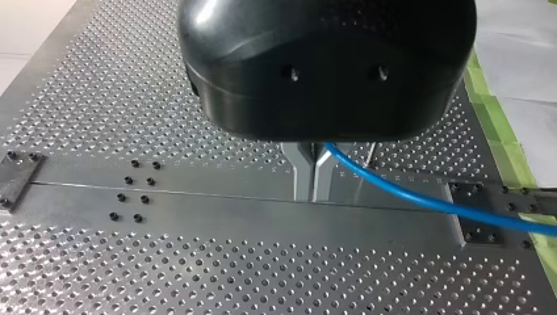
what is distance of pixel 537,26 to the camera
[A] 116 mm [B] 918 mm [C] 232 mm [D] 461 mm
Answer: B
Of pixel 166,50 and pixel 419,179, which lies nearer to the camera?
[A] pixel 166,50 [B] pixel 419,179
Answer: B
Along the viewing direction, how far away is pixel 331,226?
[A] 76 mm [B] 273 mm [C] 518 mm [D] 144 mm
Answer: C
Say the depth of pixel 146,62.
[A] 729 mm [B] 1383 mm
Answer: A
